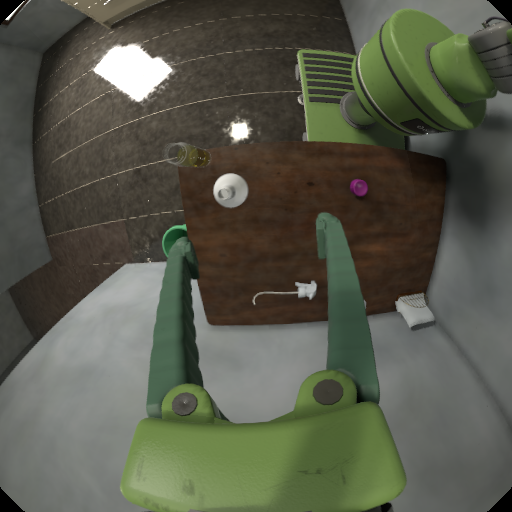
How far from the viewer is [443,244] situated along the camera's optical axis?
2.117 ft

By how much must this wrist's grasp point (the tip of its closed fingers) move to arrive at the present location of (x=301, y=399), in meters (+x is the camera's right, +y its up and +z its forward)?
(0.014, -0.059, -0.183)

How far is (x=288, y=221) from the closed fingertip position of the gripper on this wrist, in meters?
0.469

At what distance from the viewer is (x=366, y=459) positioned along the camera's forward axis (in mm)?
24

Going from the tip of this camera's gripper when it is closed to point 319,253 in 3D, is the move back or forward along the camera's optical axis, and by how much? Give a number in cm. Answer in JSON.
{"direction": "back", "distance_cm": 3.6}

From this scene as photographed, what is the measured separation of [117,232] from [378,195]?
1.906m

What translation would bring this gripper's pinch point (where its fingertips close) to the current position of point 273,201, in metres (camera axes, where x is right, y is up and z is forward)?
(0.058, 0.159, 0.423)

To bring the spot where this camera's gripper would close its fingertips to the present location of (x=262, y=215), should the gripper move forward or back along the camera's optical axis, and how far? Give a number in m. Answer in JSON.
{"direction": "forward", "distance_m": 0.443}

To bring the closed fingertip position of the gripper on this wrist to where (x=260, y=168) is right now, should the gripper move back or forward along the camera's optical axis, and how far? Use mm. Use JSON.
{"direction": "forward", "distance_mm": 384}

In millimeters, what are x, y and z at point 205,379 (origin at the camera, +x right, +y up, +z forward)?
(-172, -420, 607)

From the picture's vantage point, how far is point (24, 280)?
77.66 inches

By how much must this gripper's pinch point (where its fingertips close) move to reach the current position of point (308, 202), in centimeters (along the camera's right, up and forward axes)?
(17.3, 15.8, 41.7)

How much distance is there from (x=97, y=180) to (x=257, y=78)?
1.547 m

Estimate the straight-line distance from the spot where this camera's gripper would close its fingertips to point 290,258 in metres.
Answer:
0.512

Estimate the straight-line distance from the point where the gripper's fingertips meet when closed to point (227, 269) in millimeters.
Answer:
539

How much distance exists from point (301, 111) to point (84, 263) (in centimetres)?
247.2

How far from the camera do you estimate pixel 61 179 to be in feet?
4.460

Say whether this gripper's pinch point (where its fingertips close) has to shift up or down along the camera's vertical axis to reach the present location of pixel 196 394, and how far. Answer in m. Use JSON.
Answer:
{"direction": "down", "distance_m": 0.063}

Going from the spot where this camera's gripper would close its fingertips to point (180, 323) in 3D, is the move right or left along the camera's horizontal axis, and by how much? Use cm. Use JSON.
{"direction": "left", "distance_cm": 3.8}

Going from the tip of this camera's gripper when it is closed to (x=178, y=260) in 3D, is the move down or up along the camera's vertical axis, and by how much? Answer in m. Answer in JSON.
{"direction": "down", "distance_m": 0.021}
